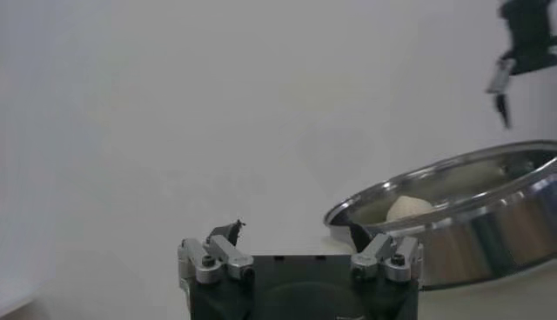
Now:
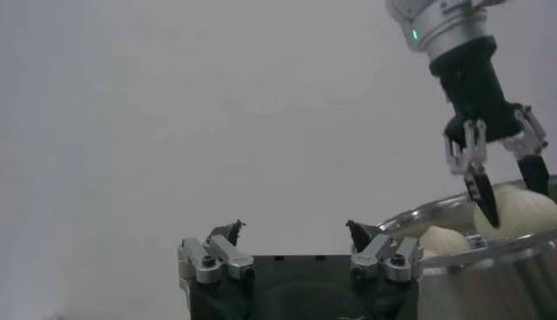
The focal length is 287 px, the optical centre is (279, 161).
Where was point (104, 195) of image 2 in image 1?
[74, 175]
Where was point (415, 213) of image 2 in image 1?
[387, 185]
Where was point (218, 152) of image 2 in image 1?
[193, 129]
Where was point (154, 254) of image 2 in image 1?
[129, 233]
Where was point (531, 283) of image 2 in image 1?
[484, 239]
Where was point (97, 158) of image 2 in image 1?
[64, 137]
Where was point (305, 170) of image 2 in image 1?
[281, 147]
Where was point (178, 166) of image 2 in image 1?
[152, 144]
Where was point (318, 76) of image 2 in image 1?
[293, 51]
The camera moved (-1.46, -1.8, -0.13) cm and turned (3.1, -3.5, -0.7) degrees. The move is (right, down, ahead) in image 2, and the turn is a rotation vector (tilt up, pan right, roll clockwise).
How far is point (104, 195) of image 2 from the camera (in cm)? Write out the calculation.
In image 1: (74, 175)
Lens distortion: small
With the camera's turn undone = (74, 175) rotated by (-3.1, 3.5, 0.7) degrees = (98, 187)
Shift in y = 187 - 195 = -8 px, too small to triangulate
Depth ≈ 67.2 cm
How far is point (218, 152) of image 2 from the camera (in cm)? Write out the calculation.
In image 1: (193, 129)
Lens distortion: small
With the camera's turn undone = (193, 129) rotated by (-3.1, 3.5, 0.7) degrees = (212, 144)
Shift in y = 144 - 152 = -8 px, too small to triangulate
Depth ≈ 68.1 cm
